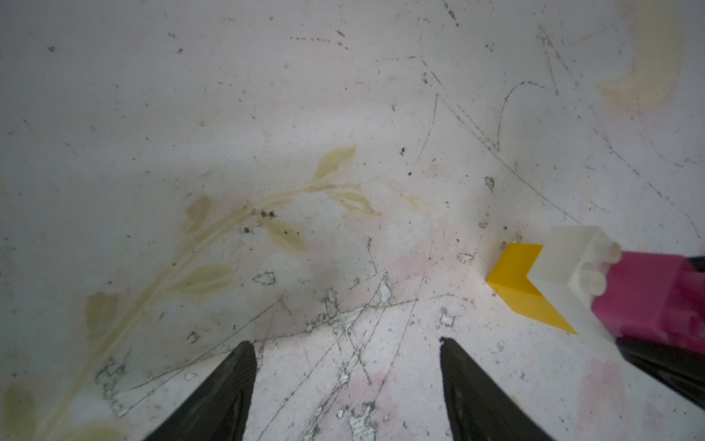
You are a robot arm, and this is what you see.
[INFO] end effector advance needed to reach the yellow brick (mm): 55
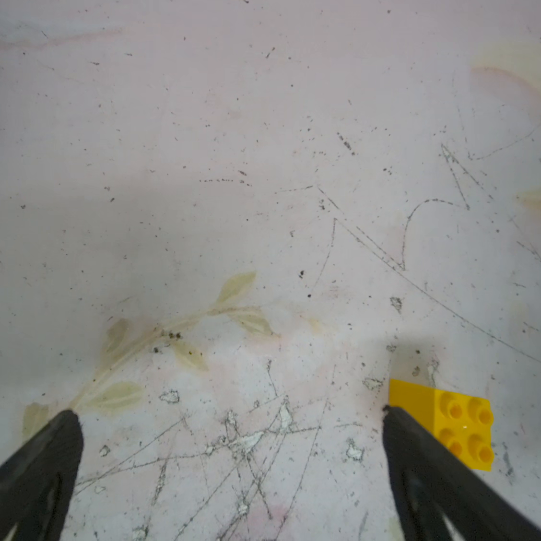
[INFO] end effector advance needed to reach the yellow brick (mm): 46
